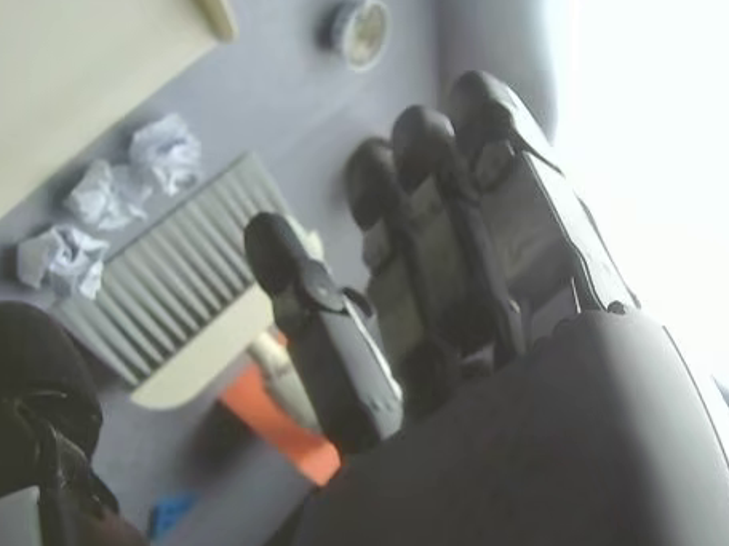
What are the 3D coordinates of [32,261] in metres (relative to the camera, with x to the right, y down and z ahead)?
(-0.154, -0.005, 0.262)

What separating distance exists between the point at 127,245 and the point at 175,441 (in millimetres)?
210

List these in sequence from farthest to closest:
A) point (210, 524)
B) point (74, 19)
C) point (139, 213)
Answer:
1. point (210, 524)
2. point (139, 213)
3. point (74, 19)

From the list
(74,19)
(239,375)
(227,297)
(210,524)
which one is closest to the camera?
(74,19)

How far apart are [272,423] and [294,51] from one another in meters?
0.287

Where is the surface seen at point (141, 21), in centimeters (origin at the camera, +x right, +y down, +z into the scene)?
(-9.9, -11.2, 25.8)

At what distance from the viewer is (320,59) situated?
14.07 inches

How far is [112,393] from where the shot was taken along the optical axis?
36.2 cm

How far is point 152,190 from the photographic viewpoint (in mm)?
293

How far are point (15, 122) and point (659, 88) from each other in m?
0.377

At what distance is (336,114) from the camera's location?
0.396 metres

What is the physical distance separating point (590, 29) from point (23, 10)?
0.326m

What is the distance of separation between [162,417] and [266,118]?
0.240 m

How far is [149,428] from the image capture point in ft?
1.351

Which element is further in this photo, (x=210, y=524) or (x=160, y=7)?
(x=210, y=524)

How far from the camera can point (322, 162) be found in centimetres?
41.1

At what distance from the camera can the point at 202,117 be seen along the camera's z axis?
0.311m

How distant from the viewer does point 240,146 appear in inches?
13.49

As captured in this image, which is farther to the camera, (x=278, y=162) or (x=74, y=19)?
(x=278, y=162)

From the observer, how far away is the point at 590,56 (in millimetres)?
381

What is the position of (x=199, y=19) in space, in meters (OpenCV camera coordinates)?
(-0.080, -0.123, 0.279)

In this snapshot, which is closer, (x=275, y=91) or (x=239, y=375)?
(x=275, y=91)

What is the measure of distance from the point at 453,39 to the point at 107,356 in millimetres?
342
